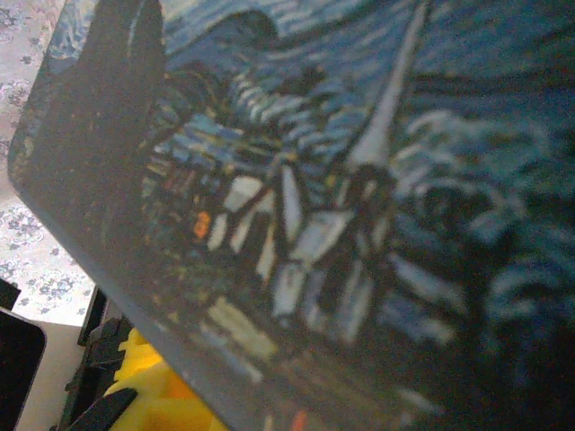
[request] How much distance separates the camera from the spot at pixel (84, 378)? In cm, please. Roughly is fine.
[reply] 14
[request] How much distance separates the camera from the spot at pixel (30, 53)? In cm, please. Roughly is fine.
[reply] 52
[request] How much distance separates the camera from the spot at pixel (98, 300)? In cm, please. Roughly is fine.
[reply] 17
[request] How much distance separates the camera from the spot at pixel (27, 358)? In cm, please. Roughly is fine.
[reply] 13
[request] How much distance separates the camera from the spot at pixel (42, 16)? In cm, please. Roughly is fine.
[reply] 43
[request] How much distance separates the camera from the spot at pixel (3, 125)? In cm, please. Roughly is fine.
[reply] 51
